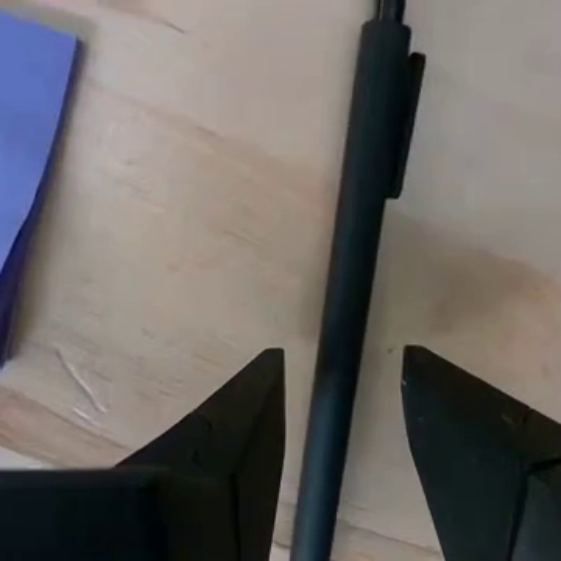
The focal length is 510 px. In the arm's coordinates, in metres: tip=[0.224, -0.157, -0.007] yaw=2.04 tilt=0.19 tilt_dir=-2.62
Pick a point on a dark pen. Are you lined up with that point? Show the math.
Dark pen: at (352, 267)
Spot straight below the gripper: (352, 372)
Error right in the picture ≈ 0.001 m
Error up in the picture ≈ 0.023 m
Picture right, in the arm's axes = (cos(yaw), sin(yaw)) = (cos(2.04), sin(2.04)) = (-0.452, 0.892)
Picture up, in the arm's axes = (-sin(yaw), cos(yaw)) = (-0.892, -0.452)
Move = error right · picture right + error up · picture up = 0.001 · (-0.452, 0.892) + 0.023 · (-0.892, -0.452) = (-0.021, -0.010) m
Goal = tip + move = (0.224, -0.157) + (-0.021, -0.010) = (0.203, -0.167) m
Distance to move = √((-0.021)² + (-0.010)²) = 0.023 m
Lined up (within 0.02 m)? 0.023 ≥ 0.02, so no
